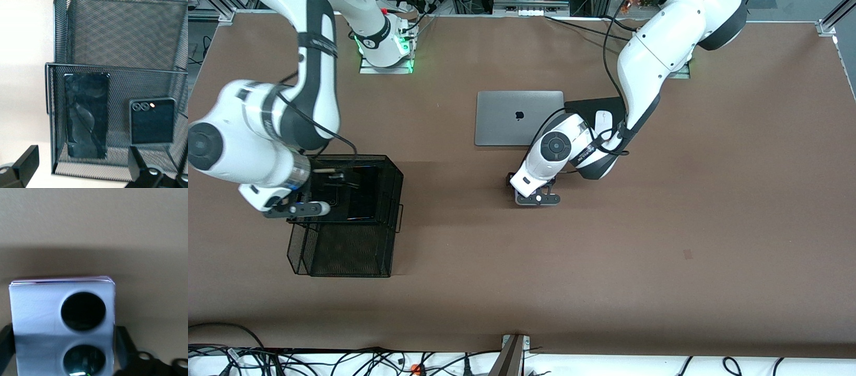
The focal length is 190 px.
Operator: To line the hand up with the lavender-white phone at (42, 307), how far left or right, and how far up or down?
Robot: left: 0.5 inches, then up: 1.3 inches
